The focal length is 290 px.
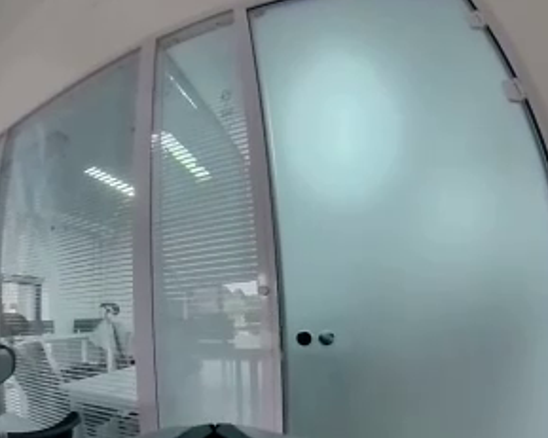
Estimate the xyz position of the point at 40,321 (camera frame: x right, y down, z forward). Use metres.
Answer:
(-0.997, 0.401, 0.926)

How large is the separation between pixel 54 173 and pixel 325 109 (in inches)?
46.33

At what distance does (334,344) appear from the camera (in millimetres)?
724

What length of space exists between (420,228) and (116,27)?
166.7cm

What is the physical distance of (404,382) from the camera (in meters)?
0.657

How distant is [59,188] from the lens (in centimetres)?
107.8

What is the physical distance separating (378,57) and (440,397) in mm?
1025

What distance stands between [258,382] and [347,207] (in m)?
0.549

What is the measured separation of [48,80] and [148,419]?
186.1 cm

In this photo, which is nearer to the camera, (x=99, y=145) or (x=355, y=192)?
(x=355, y=192)

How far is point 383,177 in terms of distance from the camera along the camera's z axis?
820 mm

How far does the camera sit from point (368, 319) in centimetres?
72.4

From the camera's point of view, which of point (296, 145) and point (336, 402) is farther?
point (296, 145)

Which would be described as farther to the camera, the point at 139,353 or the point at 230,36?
the point at 230,36

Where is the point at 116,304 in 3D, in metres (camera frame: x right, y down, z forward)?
(-0.541, 0.280, 0.862)

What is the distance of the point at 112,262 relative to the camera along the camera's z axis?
0.910 meters

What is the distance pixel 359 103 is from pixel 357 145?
146 millimetres

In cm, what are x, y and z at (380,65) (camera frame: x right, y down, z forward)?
(35.1, -50.5, 92.0)

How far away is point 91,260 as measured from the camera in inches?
36.77

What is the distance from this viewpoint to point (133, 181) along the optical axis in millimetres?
972

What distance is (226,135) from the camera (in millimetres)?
946
